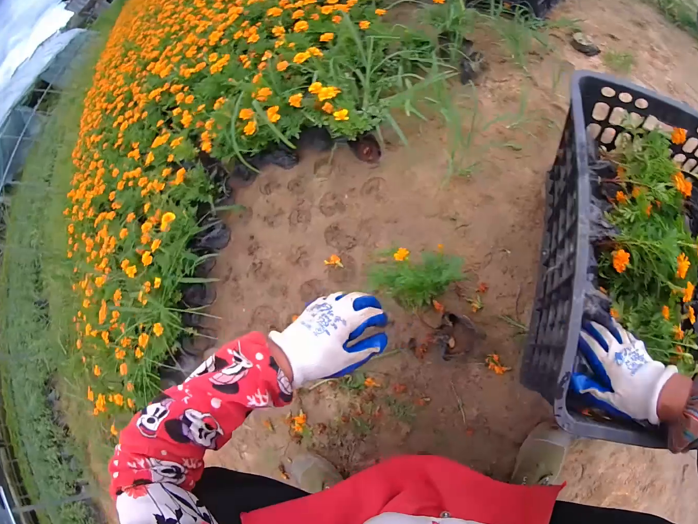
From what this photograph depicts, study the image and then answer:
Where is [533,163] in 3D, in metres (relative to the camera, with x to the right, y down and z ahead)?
(0.356, -0.204, 0.526)

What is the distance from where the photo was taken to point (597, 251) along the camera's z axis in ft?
1.170

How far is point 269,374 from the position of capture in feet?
0.900

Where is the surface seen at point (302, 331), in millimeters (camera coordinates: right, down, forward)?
(-48, 70, 317)

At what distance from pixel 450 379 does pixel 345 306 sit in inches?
11.77

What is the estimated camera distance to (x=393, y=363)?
55.9 cm

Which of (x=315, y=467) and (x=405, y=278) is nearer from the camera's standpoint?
(x=405, y=278)

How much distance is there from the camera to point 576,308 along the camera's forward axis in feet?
0.774

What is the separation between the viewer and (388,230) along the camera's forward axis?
62.1 centimetres

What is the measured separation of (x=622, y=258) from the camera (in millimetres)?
294

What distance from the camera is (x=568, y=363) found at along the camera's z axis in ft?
0.749

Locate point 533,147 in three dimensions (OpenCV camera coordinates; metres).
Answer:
(0.363, -0.241, 0.532)

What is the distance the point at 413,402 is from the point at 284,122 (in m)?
0.596

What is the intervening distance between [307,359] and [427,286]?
24.3cm

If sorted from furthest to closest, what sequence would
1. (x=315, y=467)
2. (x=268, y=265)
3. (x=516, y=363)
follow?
(x=268, y=265), (x=315, y=467), (x=516, y=363)

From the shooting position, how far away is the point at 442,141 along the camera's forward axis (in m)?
0.612

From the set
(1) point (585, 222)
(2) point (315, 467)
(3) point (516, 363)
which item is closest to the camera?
(1) point (585, 222)

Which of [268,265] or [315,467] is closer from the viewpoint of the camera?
[315,467]

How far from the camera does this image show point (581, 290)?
23.9 centimetres

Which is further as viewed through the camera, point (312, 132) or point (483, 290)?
point (312, 132)

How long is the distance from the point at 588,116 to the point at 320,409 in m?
0.723

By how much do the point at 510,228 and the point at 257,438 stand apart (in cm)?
72.3

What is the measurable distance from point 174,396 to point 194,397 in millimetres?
27
